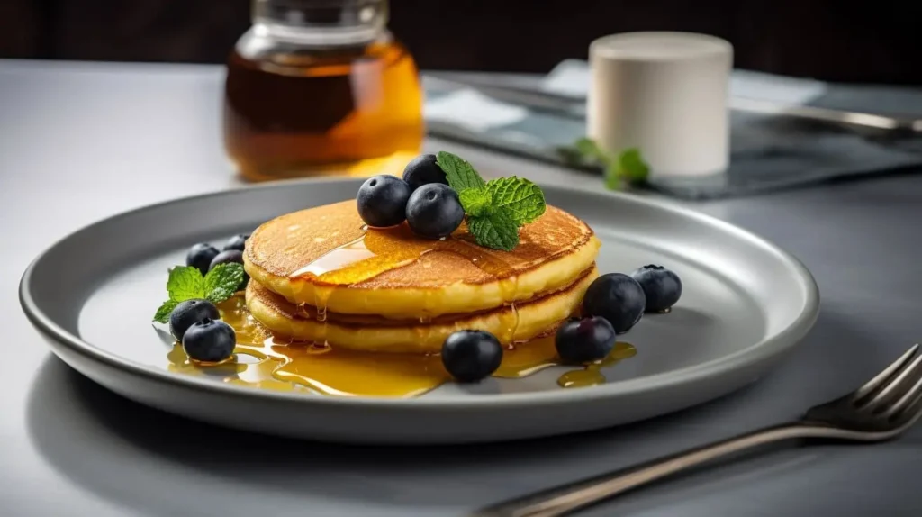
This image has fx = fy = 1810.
The golden pancake at column 411, row 264 lies at a distance from pixel column 501, row 384 of about 5 cm.
The estimated depth of the blueberry at column 584, row 340 from the camera is 49 cm.
For pixel column 652, row 331 versus pixel column 628, row 219, closer to the camera is pixel column 652, row 331.
Going straight from the mint sprig at column 492, row 203 to pixel column 652, row 331 covers 6 cm.
Along the camera's viewing axis, the golden pancake at column 411, row 264 is 51 cm out.
The distance between the camera and the mint sprig at column 492, row 203 comes out to 53 cm.
The camera is separated from pixel column 501, row 384 by 48 cm.
From pixel column 628, row 219 to the blueberry at column 584, row 340 it is 13 cm.
